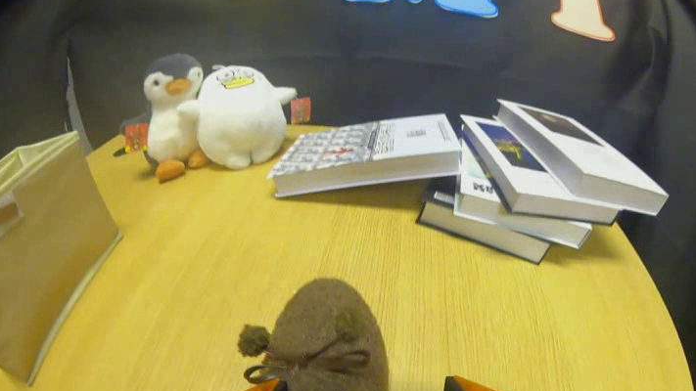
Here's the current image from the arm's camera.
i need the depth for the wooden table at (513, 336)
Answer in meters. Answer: Depth: 0.229 m.
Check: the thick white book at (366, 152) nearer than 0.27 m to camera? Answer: no
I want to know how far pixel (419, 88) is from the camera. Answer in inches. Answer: Pixel (419, 88) sits about 28.0 in away.
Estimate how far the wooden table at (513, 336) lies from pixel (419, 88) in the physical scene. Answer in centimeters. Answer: Roughly 64.9 cm.
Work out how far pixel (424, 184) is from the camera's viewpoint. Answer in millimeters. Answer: Maybe 422 mm.
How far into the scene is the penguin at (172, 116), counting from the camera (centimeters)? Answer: That's 44.4 cm.
